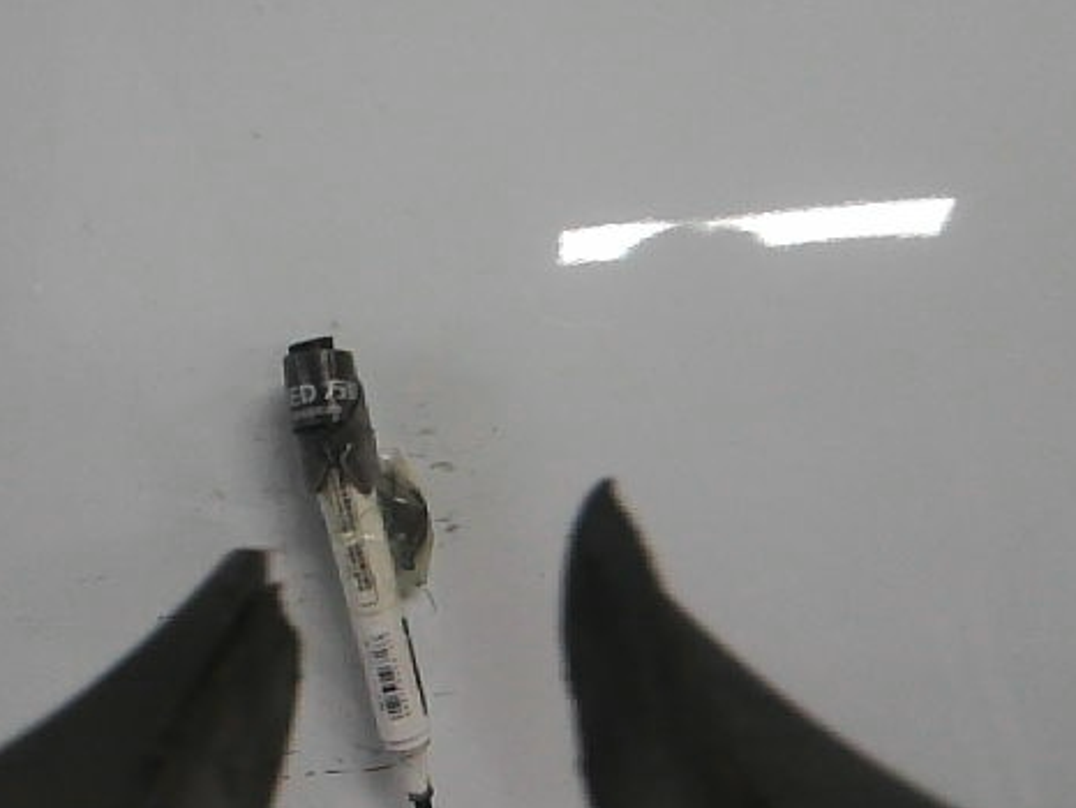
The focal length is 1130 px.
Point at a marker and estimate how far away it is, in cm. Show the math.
Location: (349, 485)
Edges: (316, 340), (431, 737)
Size in the image = √((431 - 316)² + (737 - 340)²) = 413 px
Actual size ≈ 11.6 cm
Depth = focal length × actual size / size in the image = 1130 × 11.6 / 413 = 31.7 cm
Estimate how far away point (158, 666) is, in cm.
9.6
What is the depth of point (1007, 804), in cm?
32.7
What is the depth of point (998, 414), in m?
0.324
